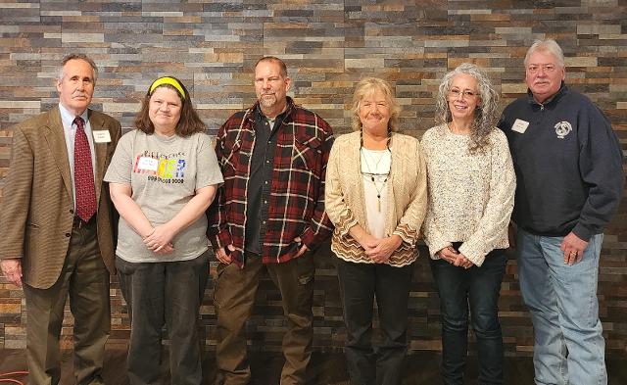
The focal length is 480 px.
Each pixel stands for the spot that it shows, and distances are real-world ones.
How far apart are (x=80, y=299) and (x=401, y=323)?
1579mm

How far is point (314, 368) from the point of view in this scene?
2779 mm

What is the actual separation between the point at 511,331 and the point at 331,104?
1.80m

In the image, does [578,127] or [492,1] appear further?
[492,1]

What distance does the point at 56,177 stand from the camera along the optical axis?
7.34 feet

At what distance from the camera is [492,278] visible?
2.20m

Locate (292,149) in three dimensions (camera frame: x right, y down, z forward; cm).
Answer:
(-10, -21, 233)

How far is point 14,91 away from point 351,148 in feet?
7.22

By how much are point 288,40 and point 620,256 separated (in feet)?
7.93

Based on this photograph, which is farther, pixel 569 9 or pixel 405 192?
pixel 569 9

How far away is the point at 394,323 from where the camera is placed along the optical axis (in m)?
2.23

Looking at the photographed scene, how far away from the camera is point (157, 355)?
2.28 meters

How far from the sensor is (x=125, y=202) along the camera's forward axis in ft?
7.04

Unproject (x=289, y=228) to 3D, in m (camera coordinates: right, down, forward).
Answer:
(-0.12, 0.18, 2.31)

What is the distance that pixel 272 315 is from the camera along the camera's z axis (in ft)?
9.82

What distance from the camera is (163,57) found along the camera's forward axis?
290 centimetres

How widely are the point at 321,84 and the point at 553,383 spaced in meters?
2.03

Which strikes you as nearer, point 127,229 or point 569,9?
point 127,229

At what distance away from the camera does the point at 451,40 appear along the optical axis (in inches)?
112

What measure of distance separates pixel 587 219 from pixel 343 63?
1.57m

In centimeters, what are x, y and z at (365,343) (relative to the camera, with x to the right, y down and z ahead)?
(25, 72, 228)
